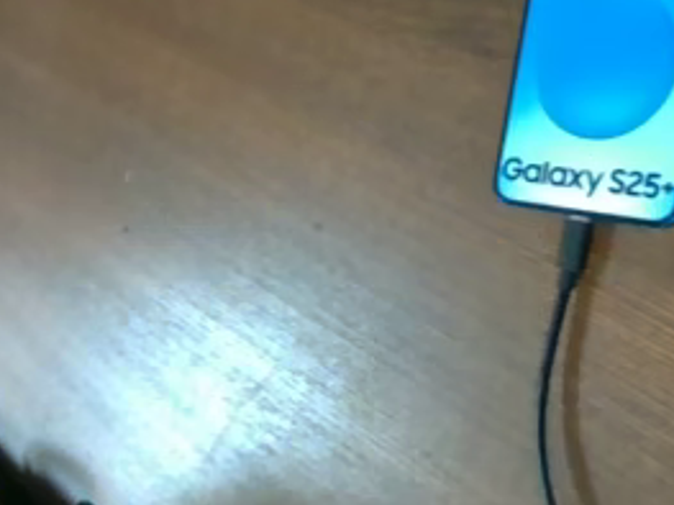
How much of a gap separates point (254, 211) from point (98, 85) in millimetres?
151

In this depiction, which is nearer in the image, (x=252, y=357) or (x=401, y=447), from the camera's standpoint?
(x=401, y=447)

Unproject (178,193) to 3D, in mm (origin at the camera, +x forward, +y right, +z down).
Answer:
(444, -80, -30)

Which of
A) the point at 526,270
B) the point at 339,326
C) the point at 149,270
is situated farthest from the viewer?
the point at 149,270

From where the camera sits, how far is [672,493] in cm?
26.8

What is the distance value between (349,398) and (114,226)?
0.19 metres

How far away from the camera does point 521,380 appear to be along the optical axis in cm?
30.9

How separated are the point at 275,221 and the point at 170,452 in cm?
13.1

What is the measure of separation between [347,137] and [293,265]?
64 mm

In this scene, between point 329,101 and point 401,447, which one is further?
point 329,101

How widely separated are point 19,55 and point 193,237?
0.21 meters

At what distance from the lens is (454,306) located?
1.083 feet

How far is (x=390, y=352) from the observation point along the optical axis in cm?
34.9

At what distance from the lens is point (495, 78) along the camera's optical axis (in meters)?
0.33

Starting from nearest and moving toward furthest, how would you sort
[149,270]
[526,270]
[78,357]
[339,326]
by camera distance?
[526,270] < [339,326] < [149,270] < [78,357]

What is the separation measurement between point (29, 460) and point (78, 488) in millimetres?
49

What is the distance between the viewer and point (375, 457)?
350 mm

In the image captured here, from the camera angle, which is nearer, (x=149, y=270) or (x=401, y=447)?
(x=401, y=447)

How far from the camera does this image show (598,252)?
0.960 ft

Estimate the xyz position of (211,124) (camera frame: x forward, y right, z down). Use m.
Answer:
(0.432, -0.061, -0.065)

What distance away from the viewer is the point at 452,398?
0.33m

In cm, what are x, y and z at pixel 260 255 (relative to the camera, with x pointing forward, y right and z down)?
(40.3, -3.5, 0.1)

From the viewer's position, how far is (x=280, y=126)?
1.316 ft
